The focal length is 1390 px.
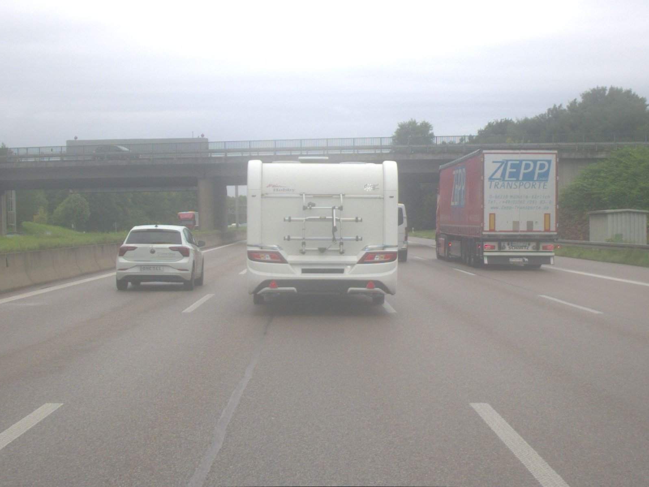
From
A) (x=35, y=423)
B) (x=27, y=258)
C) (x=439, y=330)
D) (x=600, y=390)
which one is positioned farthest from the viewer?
(x=27, y=258)

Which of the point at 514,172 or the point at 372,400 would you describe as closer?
the point at 372,400

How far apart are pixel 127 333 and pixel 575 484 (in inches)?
452

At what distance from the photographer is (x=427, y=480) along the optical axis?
822 cm

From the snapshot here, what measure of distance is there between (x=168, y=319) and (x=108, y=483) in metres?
13.8

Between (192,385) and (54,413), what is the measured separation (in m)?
2.12

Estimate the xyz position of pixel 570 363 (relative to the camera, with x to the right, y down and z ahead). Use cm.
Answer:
(269, 129, 1519)

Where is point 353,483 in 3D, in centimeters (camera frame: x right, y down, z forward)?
(17, 138, 807)

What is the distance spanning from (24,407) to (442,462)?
4037 millimetres

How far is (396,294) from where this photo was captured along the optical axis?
833 inches

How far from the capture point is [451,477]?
8471 millimetres

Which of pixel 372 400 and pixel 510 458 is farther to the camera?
pixel 372 400

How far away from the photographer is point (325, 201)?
21148 mm

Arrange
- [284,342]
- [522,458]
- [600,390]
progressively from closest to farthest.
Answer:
[522,458]
[600,390]
[284,342]

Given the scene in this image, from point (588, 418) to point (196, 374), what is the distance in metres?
4.62

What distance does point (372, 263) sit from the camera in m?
21.1

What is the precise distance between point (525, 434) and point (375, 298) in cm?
1395

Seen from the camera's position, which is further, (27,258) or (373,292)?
(27,258)

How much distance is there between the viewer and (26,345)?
16783 mm

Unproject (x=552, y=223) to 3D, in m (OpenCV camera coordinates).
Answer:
(7.35, -0.66, 44.80)

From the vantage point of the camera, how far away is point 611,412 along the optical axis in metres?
11.4

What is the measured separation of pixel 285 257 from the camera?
2103cm

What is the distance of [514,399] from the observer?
12.1 meters
